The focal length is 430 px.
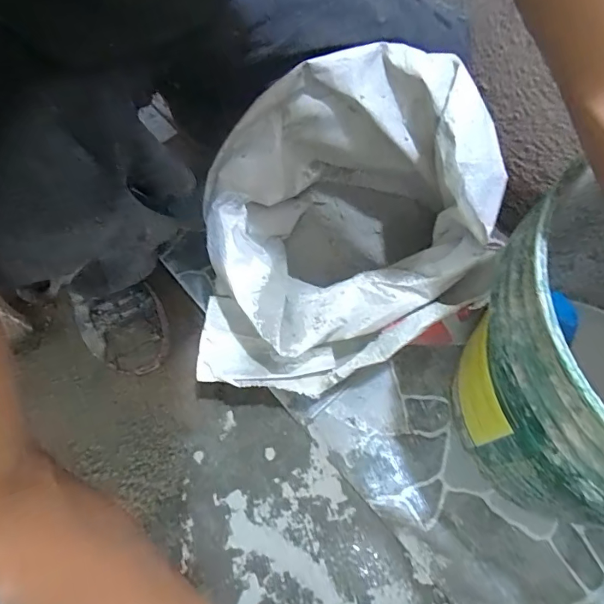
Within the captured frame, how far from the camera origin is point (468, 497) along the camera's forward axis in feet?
1.672

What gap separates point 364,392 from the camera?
57.0cm

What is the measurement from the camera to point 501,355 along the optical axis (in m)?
0.310

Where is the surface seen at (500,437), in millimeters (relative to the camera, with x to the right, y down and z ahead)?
(175, 119, 384)

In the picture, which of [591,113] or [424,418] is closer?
[591,113]

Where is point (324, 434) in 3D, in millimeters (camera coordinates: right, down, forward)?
(28, 169, 554)

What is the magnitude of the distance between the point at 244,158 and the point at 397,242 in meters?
0.266

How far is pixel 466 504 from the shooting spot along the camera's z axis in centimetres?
50.7

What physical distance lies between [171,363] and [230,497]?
0.195 metres

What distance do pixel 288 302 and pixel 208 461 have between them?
0.797 ft

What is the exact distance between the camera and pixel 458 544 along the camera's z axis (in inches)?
19.37

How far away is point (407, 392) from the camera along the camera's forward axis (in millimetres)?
567

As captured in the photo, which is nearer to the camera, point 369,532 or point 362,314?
point 362,314

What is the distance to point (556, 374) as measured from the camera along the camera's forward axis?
0.259m

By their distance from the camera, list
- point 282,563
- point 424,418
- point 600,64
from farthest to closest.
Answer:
point 424,418
point 282,563
point 600,64

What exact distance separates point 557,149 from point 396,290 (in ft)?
0.925

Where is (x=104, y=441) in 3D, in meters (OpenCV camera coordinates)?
(-0.259, 0.183, 0.570)

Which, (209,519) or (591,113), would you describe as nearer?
(591,113)

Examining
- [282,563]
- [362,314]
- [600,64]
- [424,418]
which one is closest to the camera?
[600,64]

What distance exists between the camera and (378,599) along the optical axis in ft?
1.577

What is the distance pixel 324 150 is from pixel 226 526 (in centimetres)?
47.4

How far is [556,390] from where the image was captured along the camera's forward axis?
26.1 centimetres

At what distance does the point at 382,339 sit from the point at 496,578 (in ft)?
0.956
